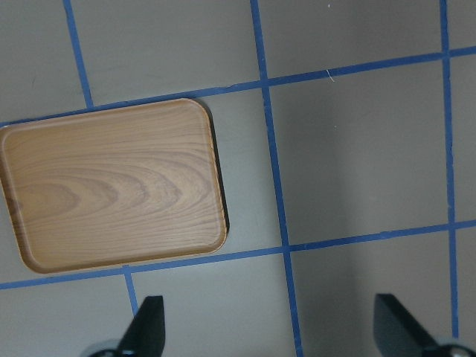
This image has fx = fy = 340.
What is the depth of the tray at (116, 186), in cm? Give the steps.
Actual size ≈ 31.2 cm
Edges: (7, 203), (218, 172)
Size in the image = sqrt((218 - 7)^2 + (203 - 172)^2) = 213 px
Distance from the camera = focal length * actual size / size in the image = 340 * 31.2 / 213 = 49.8 cm
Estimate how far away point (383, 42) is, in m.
0.45
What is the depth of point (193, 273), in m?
0.52
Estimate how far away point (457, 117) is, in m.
0.47
